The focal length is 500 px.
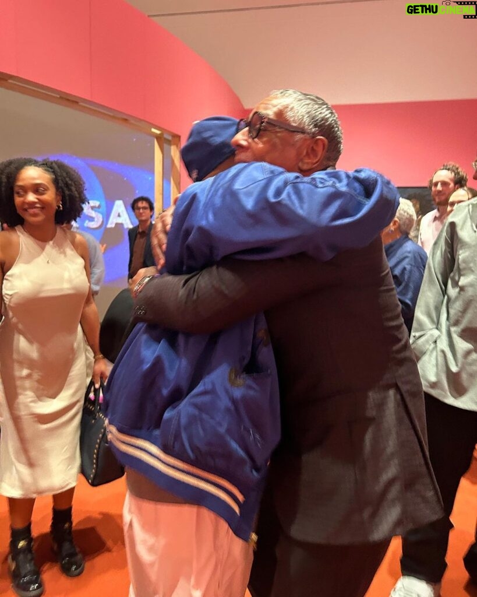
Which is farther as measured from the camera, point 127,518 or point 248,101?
point 248,101

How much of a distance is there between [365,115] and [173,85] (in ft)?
9.38

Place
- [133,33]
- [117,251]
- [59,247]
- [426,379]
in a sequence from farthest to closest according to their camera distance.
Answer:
[117,251] > [133,33] > [59,247] > [426,379]

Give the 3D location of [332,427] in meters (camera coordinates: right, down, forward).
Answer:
(0.17, 0.23, 0.91)

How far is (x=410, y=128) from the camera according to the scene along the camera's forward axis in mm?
6484

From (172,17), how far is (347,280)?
23.5 feet

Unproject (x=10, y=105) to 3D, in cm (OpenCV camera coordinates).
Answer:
(-245, -207, 537)

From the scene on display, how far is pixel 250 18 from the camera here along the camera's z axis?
6750 millimetres

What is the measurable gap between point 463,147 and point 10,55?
5.37 m

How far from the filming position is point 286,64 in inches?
271

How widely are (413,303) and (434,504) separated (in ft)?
5.02

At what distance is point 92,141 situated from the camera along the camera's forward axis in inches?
244

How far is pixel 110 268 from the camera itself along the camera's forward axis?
253 inches

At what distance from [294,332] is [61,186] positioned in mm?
1574

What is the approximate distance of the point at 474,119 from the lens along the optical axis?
6.28 meters

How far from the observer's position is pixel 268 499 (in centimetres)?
104

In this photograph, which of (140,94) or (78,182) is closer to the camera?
(78,182)

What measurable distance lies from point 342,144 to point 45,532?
2.29 m

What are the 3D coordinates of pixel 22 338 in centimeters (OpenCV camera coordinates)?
(-84, 16, 194)

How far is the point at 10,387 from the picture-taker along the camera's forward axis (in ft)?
6.45

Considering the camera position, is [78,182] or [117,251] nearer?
[78,182]

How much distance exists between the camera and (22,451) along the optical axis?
6.63 feet

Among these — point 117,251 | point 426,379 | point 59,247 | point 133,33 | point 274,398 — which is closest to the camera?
point 274,398
